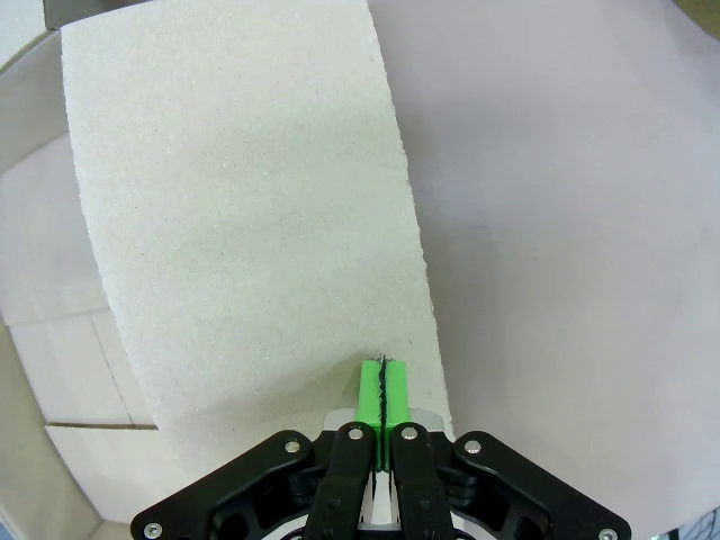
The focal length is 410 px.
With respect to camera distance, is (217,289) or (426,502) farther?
(217,289)

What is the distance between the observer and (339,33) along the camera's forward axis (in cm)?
12.0

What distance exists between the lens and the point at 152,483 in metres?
0.28

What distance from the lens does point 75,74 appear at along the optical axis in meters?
0.10

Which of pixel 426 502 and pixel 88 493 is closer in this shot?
pixel 426 502

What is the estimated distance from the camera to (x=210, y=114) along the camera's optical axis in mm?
117

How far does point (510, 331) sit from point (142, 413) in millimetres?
258

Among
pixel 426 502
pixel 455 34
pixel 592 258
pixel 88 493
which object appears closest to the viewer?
pixel 426 502

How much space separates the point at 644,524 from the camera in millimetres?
247

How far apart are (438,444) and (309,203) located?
84mm

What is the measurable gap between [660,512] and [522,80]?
36.3cm

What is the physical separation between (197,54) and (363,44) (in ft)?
0.18

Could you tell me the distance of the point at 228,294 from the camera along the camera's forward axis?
132 millimetres

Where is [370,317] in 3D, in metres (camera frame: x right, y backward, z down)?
(0.003, -0.144, 0.014)

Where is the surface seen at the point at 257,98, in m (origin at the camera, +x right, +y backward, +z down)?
(-0.034, -0.119, -0.058)

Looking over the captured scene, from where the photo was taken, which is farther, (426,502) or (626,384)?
(626,384)

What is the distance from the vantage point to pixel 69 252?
234mm

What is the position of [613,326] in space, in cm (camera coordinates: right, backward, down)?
(15.1, -21.0, 2.9)

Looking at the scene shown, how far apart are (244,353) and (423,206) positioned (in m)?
0.12

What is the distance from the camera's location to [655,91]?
174 mm

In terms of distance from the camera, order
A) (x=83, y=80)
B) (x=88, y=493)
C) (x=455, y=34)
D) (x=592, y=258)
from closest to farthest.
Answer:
(x=83, y=80) < (x=455, y=34) < (x=592, y=258) < (x=88, y=493)

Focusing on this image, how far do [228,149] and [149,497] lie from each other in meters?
0.32

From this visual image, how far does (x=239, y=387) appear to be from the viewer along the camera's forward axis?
5.53 inches
